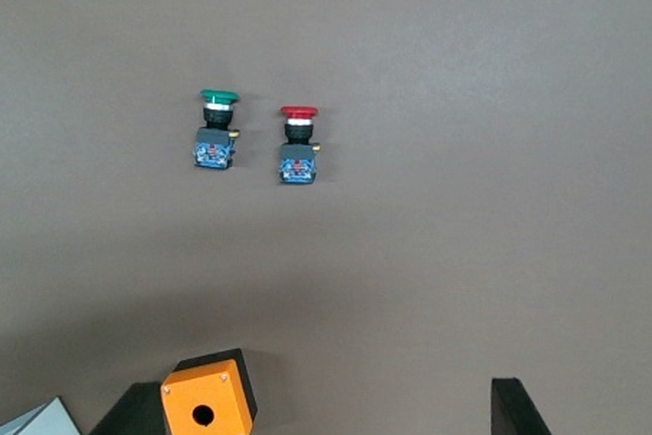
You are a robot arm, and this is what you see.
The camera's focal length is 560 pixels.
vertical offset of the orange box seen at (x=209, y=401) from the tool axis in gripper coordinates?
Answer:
Down: 7.8 in.
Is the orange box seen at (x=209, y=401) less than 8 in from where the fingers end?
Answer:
No.
